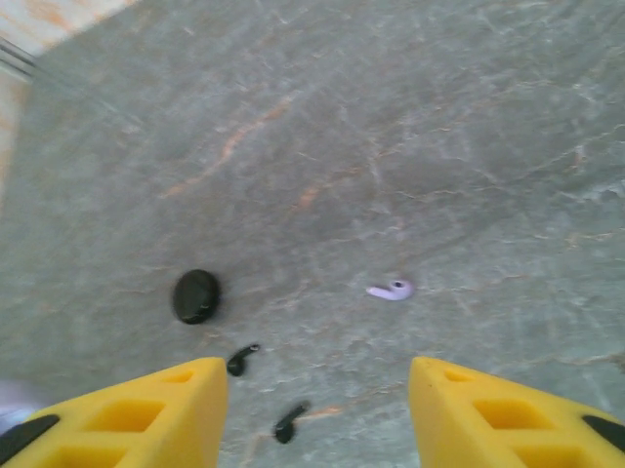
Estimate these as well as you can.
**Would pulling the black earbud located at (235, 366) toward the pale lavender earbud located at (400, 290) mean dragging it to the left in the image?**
No

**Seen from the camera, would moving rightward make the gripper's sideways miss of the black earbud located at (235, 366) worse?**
Yes

